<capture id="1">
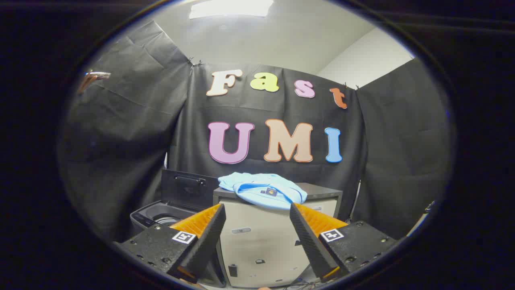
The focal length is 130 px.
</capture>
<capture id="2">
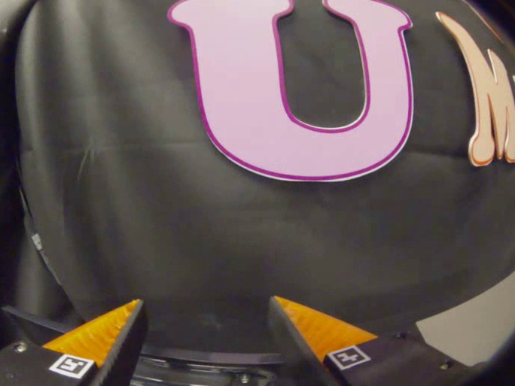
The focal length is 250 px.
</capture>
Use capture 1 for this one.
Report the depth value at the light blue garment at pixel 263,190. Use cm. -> Around 34.4 cm
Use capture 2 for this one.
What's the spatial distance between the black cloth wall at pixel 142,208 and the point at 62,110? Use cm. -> Around 20.5 cm
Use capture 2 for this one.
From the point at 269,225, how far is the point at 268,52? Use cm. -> Around 25.5 cm
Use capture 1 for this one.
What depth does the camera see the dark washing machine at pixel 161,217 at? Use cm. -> Around 43.9 cm
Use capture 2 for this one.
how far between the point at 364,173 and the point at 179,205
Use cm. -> Around 25.2 cm
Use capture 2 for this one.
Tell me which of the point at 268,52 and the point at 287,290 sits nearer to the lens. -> The point at 268,52
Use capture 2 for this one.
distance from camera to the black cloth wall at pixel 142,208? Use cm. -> Around 31.7 cm
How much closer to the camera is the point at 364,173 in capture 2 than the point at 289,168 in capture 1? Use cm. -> 55.2 cm
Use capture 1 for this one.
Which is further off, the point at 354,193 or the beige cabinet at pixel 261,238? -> The point at 354,193
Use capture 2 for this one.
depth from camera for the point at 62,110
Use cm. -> Around 24.5 cm
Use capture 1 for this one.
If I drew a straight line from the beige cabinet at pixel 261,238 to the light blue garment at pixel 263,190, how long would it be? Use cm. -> Around 19.0 cm
